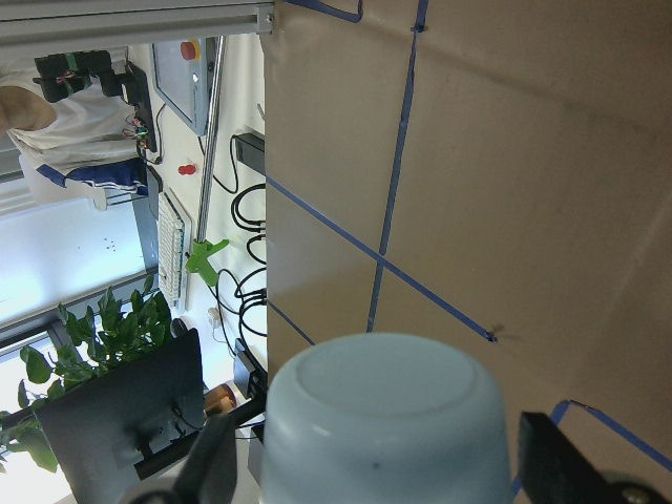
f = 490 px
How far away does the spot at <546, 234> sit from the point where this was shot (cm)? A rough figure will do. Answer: about 40cm
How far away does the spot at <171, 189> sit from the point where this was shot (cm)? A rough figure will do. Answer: about 122cm
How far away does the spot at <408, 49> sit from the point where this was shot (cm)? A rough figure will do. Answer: about 44cm
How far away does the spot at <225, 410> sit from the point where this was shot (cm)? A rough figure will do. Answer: about 140cm
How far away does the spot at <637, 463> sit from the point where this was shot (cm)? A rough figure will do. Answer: about 41cm
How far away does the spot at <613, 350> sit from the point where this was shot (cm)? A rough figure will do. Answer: about 39cm
